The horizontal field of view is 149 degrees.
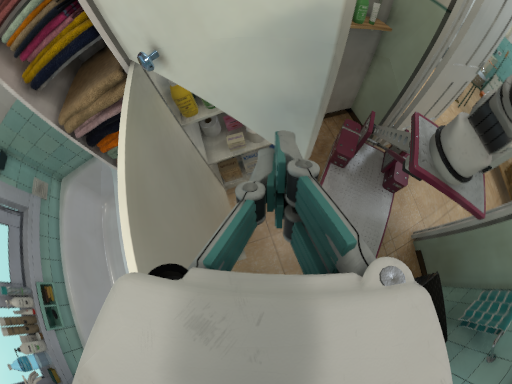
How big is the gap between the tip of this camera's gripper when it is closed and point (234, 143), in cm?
88.8

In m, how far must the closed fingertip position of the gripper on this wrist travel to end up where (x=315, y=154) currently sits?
1.488

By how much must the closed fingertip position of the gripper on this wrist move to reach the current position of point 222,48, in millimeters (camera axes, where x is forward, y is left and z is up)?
(8, 42, 109)

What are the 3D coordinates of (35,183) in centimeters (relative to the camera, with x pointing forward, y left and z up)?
(72.5, 148.9, 5.7)

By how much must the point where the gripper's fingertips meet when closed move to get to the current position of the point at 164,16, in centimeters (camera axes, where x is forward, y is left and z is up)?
(0.4, 11.0, 17.0)

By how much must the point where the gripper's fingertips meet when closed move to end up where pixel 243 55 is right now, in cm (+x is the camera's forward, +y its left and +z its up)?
(0.1, 2.3, 9.3)

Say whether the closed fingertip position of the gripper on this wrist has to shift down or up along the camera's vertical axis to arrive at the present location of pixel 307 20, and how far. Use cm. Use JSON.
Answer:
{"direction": "up", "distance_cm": 7.4}

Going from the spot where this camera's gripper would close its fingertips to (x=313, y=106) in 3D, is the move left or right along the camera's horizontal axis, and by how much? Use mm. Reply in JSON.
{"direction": "right", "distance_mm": 28}

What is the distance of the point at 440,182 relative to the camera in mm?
342

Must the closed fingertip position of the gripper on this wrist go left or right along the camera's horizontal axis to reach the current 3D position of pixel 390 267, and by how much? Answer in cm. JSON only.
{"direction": "right", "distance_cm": 2.1}

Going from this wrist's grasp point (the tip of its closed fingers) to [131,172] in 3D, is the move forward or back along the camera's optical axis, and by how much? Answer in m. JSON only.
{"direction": "forward", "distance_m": 0.137}

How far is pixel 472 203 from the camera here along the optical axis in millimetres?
312

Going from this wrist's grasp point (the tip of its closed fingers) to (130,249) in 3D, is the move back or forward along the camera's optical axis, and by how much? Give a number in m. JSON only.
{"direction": "forward", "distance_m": 0.083}

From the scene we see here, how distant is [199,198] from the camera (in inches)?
24.89

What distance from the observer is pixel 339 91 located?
1.299m

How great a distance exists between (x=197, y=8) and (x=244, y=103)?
4.37 inches

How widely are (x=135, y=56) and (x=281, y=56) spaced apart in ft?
1.295

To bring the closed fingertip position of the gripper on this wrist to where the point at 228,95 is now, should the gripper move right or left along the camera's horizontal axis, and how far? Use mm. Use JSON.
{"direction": "left", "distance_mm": 44}

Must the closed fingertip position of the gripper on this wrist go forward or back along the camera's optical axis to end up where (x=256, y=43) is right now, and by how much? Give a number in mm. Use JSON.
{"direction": "back", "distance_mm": 19}

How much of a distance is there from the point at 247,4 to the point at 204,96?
7.25 inches
